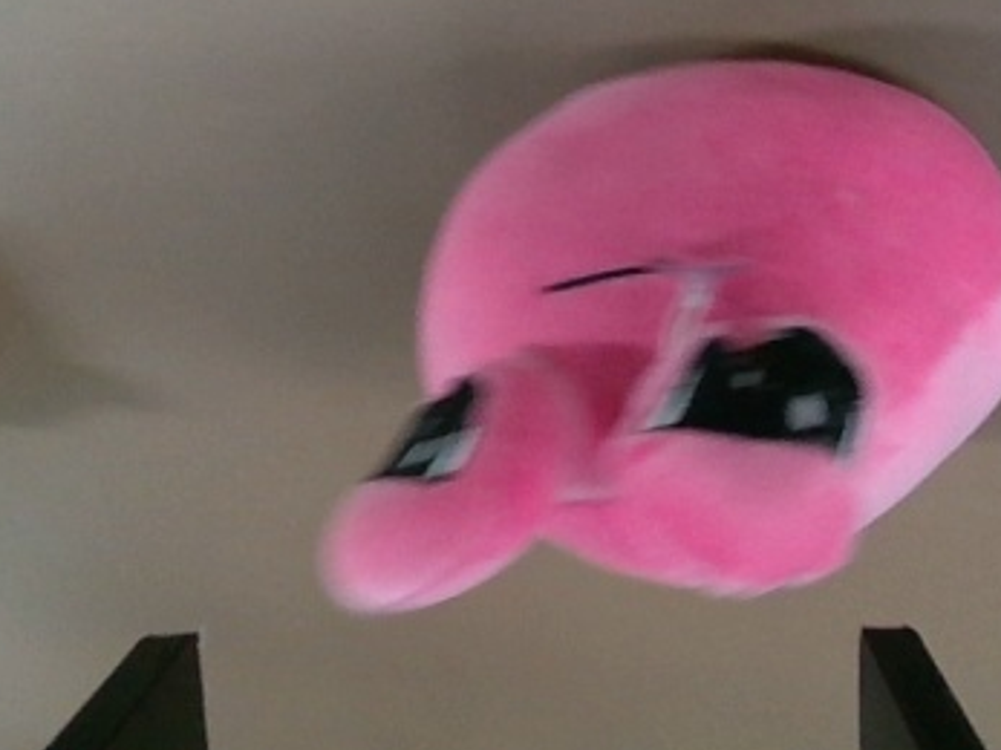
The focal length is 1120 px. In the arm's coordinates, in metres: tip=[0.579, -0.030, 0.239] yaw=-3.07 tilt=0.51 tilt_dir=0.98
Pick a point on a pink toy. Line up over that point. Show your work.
Pink toy: pixel (731, 295)
Going straight down, the gripper lands at: (679, 343)
Error right in the picture ≈ 0.006 m
Error up in the picture ≈ 0.000 m
Picture right, in the arm's axes = (cos(yaw), sin(yaw)) = (cos(-3.07), sin(-3.07)) = (-0.997, -0.072)
Picture up, in the arm's axes = (-sin(yaw), cos(yaw)) = (0.072, -0.997)
Move = error right · picture right + error up · picture up = 0.006 · (-0.997, -0.072) + 0.000 · (0.072, -0.997) = (-0.006, 0.000) m
Target = tip + move = (0.579, -0.030) + (-0.006, 0.000) = (0.573, -0.030) m
Distance to move = √((-0.006)² + 0.000²) = 0.006 m
Lined up before the move (within 0.02 m)? 0.006 < 0.02, so yes
